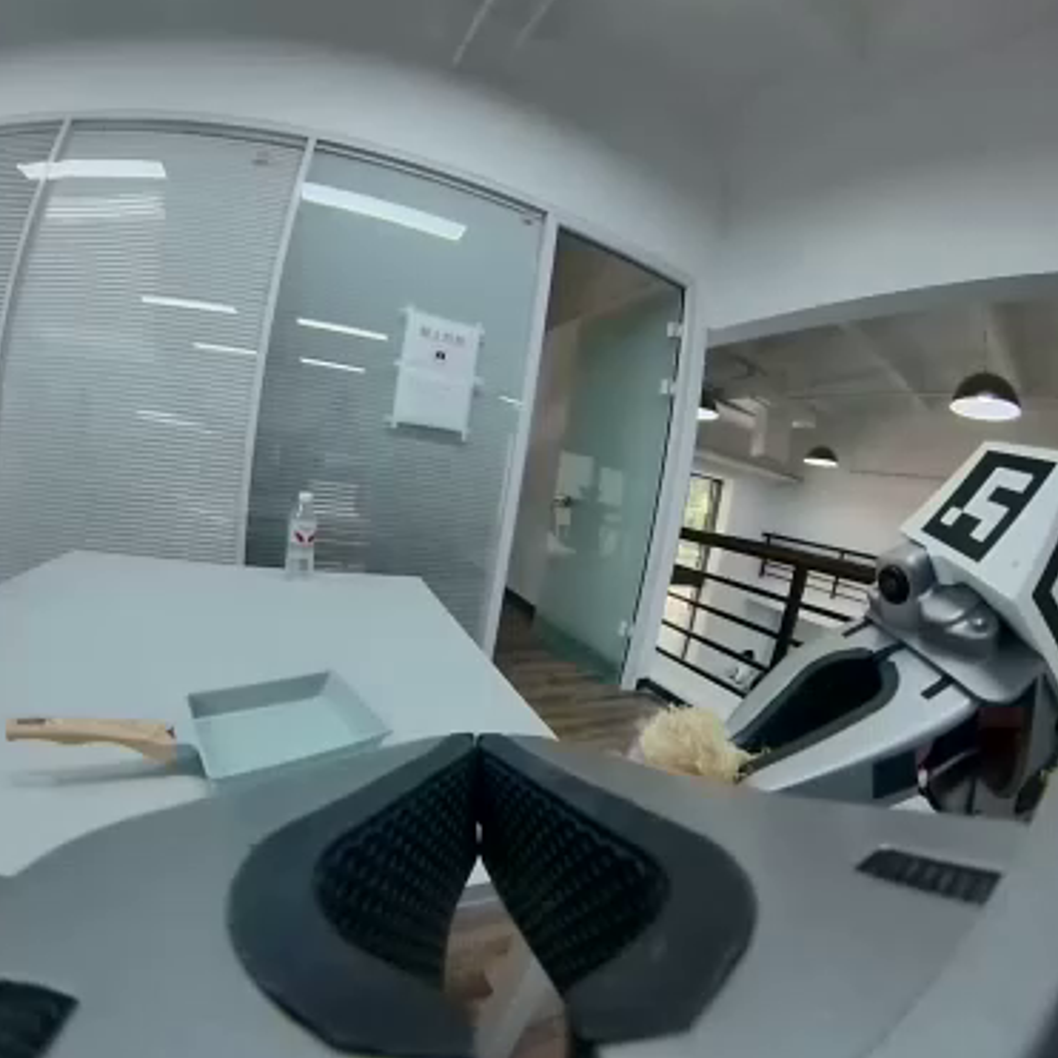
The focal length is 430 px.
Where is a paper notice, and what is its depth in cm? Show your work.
Position in the image: (437, 372)
Endpoints: (396, 367), (475, 378)
Size in the image = √((475 - 396)² + (378 - 367)²) = 80 px
Real size ≈ 30.8 cm
Distance from the camera = focal length × real size / size in the image = 430 × 30.8 / 80 = 165.6 cm
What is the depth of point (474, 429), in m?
1.68
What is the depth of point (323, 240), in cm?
136.7
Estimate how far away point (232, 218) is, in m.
1.22
